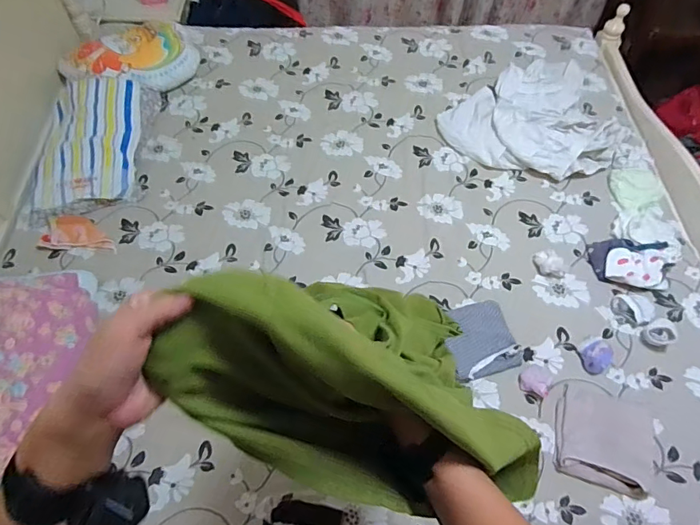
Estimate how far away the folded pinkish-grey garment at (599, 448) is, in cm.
103.5
